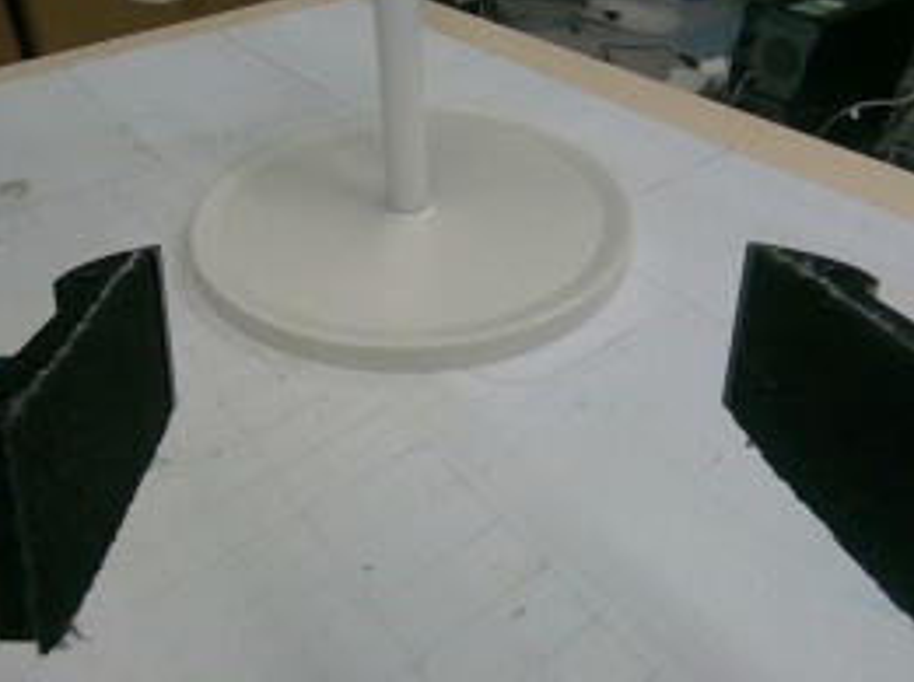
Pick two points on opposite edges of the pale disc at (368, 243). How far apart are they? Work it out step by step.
Physical size ≈ 19.4 cm
Edges: (190, 243), (628, 243)
Size in the image = 628 − 190 = 438 px
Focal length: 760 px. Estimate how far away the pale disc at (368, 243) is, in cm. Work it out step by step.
Distance from the camera = focal length × physical size / size in the image = 760 × 19.4 / 438 = 33.7 cm
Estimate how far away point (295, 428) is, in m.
0.267
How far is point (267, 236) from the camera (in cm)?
35.0
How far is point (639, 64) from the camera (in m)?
2.498
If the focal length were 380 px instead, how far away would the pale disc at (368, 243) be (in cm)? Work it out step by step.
Distance from the camera = focal length × physical size / size in the image = 380 × 19.4 / 438 = 16.8 cm
